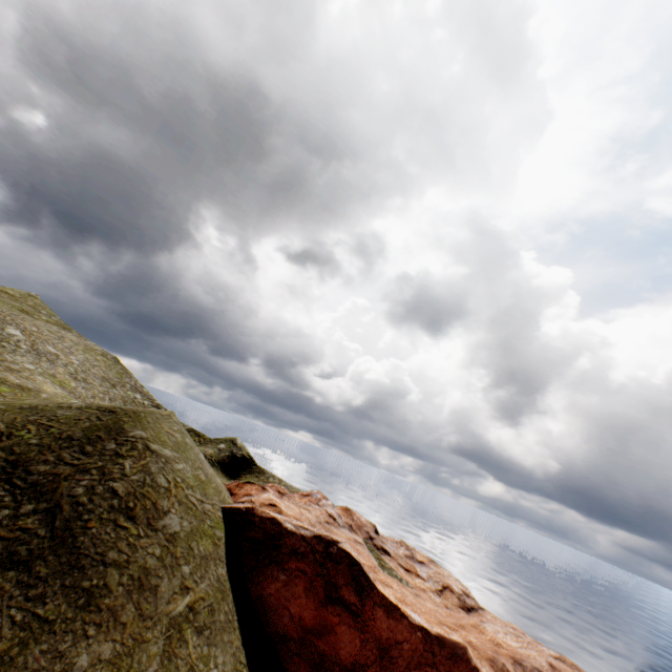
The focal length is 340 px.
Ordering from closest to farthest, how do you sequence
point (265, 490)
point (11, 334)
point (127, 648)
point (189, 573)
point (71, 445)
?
1. point (127, 648)
2. point (189, 573)
3. point (71, 445)
4. point (265, 490)
5. point (11, 334)

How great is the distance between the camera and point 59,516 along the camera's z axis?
689 inches

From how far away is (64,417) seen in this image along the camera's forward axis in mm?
23812

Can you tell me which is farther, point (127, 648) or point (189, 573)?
point (189, 573)

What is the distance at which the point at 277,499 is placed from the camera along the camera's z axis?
31188mm

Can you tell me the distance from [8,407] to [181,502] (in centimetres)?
1470

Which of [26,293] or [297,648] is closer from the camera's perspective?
[297,648]

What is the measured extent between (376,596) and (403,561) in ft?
71.4

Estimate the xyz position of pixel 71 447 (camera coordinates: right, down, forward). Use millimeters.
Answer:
(-16824, 7124, 21406)

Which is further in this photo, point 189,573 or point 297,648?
point 297,648

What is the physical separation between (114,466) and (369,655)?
66.7ft

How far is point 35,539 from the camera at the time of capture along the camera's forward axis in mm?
16250

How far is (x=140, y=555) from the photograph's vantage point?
18.3m

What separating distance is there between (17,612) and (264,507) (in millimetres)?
15939

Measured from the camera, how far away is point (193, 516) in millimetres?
22891

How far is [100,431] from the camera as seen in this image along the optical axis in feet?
76.3

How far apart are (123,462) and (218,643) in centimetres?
1192

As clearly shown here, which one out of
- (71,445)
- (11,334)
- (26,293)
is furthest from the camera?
(26,293)

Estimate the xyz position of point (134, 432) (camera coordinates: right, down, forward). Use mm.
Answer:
(-14643, 6997, 24469)

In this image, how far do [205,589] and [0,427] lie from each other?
657 inches

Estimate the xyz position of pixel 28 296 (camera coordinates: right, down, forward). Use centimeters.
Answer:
(-6341, -813, 6938)

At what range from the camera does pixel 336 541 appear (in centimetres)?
2577

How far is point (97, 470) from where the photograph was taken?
20.6m
